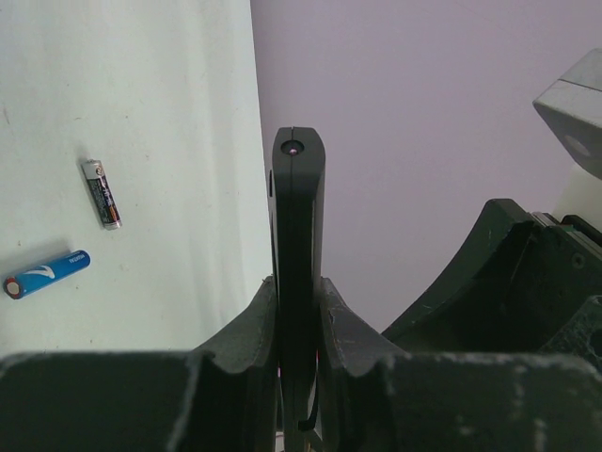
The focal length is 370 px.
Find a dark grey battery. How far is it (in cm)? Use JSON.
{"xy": [101, 193], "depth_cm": 21.8}
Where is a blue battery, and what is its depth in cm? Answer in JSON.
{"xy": [45, 274], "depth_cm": 17.3}
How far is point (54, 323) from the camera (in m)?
0.187
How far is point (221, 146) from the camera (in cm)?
44.3
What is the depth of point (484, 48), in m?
0.631
